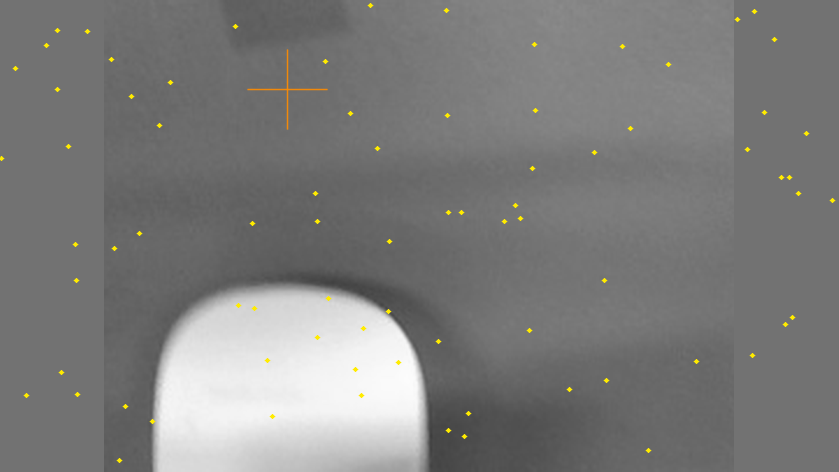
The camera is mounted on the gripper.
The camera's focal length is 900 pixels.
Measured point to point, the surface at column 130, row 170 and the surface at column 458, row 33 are 7.5 cm apart.
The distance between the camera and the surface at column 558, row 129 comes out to 19.2 cm.
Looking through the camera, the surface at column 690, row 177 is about 19.5 cm away.
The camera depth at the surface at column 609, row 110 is 19.1 cm.
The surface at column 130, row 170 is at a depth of 19.3 cm.
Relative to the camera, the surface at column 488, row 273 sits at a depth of 20.1 cm.
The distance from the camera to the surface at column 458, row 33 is 18.6 cm.
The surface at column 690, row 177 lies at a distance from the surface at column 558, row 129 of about 3.1 cm.
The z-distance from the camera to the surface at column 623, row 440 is 21.4 cm.
